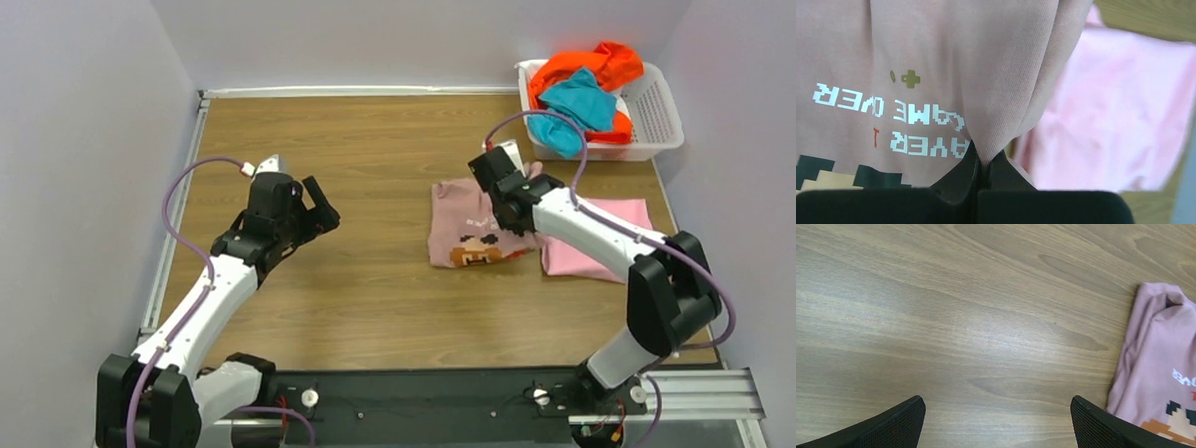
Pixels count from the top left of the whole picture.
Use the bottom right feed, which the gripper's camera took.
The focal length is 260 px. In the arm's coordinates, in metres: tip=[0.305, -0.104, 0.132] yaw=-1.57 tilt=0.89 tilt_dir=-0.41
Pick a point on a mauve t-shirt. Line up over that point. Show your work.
Mauve t-shirt: pixel (1176, 373)
Where the gripper would land: (947, 380)
Error right in the image ≈ 0.324 m
Error up in the image ≈ -0.004 m
Image right, in the arm's axes = (cos(yaw), sin(yaw)) = (cos(-1.57), sin(-1.57)) = (0.001, -1.000)
Image up, in the arm's axes = (-sin(yaw), cos(yaw)) = (1.000, 0.001)
Move = error right · image right + error up · image up = 0.324 · (0.001, -1.000) + (-0.004) · (1.000, 0.001) = (-0.004, -0.324) m
New position = tip + move = (0.305, -0.104) + (-0.004, -0.324) = (0.301, -0.428) m
Length of the move = √((-0.004)² + (-0.324)²) = 0.324 m
Lined up before moving (within 0.02 m)? 0.324 ≥ 0.02, so no
